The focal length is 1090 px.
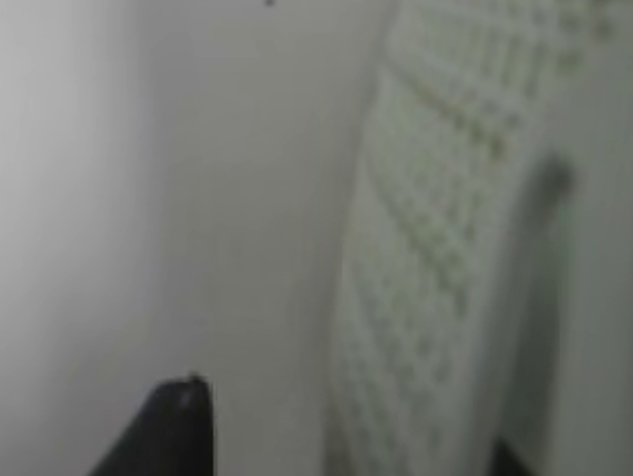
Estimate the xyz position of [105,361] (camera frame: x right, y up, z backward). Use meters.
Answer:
(-0.031, -0.018, -0.162)

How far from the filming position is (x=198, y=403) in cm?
11.2

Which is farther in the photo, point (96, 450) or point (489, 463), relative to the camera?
point (96, 450)

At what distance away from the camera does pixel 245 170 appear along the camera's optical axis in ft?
0.520

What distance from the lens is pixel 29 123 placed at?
0.149 m

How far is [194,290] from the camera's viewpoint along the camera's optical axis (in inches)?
6.38

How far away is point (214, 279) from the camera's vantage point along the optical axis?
0.162 m

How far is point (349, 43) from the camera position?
15.6 cm

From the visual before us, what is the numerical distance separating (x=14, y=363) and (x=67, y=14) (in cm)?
5.1

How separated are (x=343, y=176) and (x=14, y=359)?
0.180 feet

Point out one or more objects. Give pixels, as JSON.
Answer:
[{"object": "perforated wall", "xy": [425, 408]}]

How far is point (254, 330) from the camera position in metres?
0.167

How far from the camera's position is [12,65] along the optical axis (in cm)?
14.6

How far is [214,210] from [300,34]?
0.028 m

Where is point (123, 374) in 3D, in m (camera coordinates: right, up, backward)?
(-0.029, -0.020, -0.164)

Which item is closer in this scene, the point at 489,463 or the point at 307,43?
the point at 489,463

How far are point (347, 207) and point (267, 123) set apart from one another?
0.018m
